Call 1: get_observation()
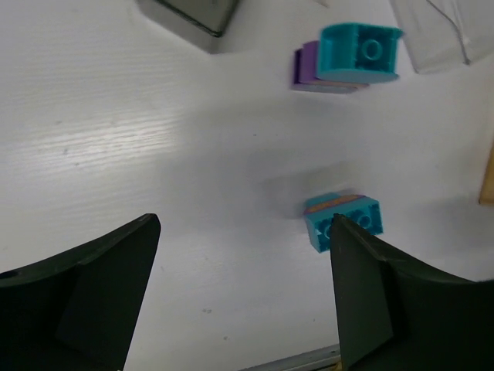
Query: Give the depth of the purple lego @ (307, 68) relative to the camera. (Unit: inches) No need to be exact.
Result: approx. 10 inches
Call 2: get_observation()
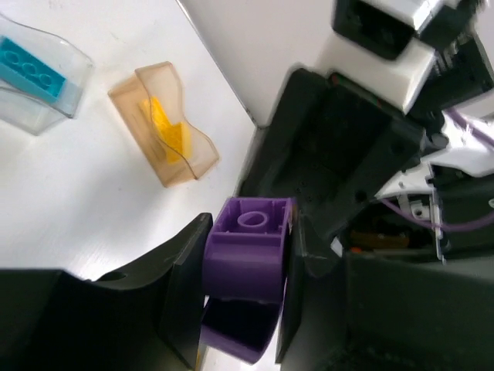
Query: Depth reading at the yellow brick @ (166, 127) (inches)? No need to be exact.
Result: approx. 18 inches
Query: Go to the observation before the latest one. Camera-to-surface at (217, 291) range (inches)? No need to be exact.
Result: approx. 13 inches
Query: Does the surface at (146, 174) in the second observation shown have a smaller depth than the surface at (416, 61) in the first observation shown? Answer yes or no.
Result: no
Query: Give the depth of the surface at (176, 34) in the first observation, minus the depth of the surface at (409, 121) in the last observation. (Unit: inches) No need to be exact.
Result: 4 inches
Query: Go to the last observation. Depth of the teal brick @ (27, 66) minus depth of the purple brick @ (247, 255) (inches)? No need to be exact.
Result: approx. 7 inches
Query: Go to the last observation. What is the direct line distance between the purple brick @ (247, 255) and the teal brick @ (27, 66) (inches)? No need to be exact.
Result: approx. 13 inches
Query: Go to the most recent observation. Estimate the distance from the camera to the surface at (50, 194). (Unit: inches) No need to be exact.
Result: approx. 12 inches
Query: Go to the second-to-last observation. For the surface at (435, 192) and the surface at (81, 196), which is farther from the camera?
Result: the surface at (435, 192)
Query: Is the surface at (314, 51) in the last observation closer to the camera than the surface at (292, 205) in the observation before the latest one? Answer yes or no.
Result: no
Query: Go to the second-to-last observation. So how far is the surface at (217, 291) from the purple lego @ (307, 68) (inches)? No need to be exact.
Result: approx. 9 inches
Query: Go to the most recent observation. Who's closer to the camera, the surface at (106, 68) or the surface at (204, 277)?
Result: the surface at (204, 277)
